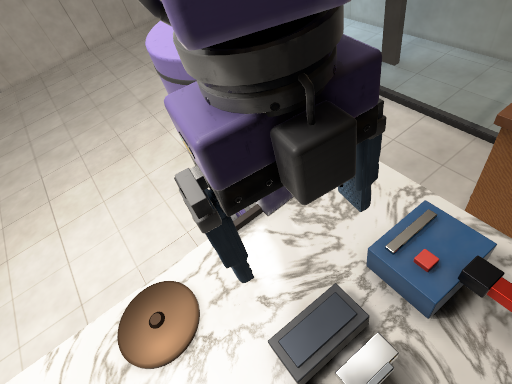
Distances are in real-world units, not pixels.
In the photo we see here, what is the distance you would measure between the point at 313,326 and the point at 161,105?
96.45 inches

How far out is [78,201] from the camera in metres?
2.051

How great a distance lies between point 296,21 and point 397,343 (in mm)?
499

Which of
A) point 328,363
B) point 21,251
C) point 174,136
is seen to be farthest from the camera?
point 174,136

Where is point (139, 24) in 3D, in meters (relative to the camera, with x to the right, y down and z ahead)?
(-1.401, -2.015, 3.908)

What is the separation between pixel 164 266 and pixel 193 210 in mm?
1532

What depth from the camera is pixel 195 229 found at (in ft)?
5.590

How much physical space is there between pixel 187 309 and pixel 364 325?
295mm

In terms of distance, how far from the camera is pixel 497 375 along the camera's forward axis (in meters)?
0.428

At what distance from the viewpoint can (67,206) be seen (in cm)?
204.2

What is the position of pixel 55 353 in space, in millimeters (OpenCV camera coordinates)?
(-358, 288, 580)

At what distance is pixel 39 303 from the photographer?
1.610m

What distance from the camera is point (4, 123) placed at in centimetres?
298.9

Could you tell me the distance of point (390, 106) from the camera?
200.6cm

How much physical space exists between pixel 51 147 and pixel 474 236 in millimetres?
2845

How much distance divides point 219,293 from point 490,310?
426 mm

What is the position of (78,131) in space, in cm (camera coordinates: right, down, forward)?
(-142.7, -48.6, 261.2)

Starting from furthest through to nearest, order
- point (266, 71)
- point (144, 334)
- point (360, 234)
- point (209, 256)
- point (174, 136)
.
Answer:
point (174, 136), point (209, 256), point (360, 234), point (144, 334), point (266, 71)

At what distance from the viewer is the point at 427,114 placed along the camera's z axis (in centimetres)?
187.8

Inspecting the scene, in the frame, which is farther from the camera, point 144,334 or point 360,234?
point 360,234

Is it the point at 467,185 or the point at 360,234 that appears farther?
the point at 467,185

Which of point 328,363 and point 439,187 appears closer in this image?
point 328,363

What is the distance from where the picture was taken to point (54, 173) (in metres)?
2.305
